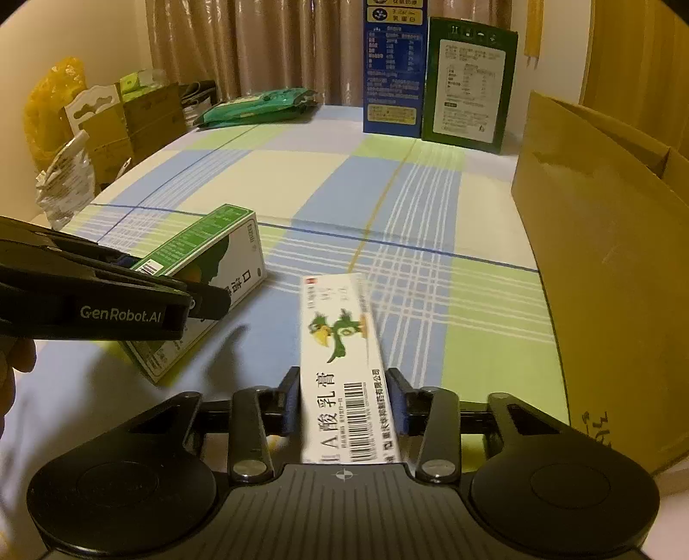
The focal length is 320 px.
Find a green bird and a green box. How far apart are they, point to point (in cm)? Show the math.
Green bird: pixel (343, 327), depth ≈ 15.1 cm
Green box: pixel (472, 57), depth ≈ 32.5 cm
Gap across the image ≈ 38.6 cm
Depth gap = 32.5 - 15.1 = 17.4 cm
Total distance = √(gap across the image² + depth gap²) = √(38.6² + 17.4²) = 42.3 cm
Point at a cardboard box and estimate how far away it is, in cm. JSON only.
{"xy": [601, 195], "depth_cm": 13.1}
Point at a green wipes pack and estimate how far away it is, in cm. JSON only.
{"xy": [274, 106], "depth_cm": 49.1}
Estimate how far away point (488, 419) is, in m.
0.081
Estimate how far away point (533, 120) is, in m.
0.240
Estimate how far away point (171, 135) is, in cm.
108.8
